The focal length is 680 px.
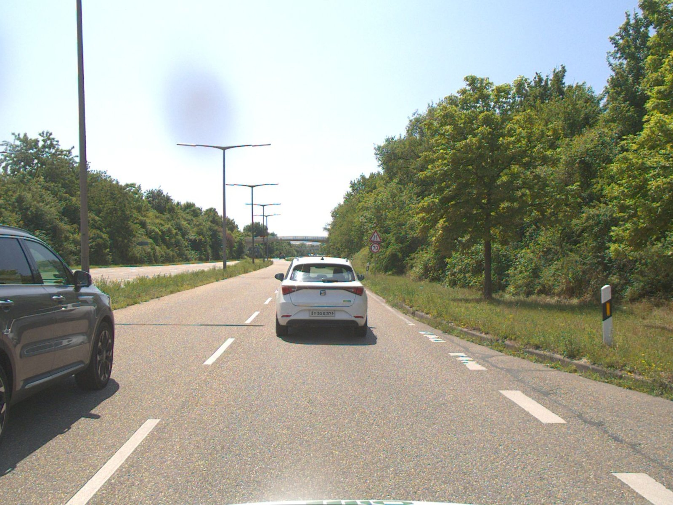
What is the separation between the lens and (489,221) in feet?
72.0

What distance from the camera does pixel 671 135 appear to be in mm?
12700

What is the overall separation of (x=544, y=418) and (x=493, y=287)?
22210mm

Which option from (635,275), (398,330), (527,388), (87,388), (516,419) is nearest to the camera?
(516,419)

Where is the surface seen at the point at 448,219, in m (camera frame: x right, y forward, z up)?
(3.53, 21.43, 1.01)

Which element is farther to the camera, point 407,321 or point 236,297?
point 236,297

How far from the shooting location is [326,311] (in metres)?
11.5

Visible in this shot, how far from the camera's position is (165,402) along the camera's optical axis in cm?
698

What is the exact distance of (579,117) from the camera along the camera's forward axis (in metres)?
40.5

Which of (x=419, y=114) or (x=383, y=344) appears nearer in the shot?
(x=383, y=344)

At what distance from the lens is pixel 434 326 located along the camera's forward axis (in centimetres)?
1483

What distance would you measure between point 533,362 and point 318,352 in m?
3.25

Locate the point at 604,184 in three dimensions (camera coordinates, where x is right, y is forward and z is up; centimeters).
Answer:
(918, 2344, 221)

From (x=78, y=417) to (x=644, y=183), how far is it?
510 inches

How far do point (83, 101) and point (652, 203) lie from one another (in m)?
14.6

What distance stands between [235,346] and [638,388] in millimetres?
6272

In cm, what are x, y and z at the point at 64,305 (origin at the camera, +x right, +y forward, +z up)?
(-258, 641, -48)

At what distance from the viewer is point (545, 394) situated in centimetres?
770

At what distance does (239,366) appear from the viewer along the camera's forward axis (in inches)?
365

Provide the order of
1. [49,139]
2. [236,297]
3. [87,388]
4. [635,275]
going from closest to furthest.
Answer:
[87,388] → [635,275] → [236,297] → [49,139]

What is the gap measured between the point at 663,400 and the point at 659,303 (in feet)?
42.0

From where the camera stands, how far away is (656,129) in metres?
13.4

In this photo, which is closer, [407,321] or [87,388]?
[87,388]
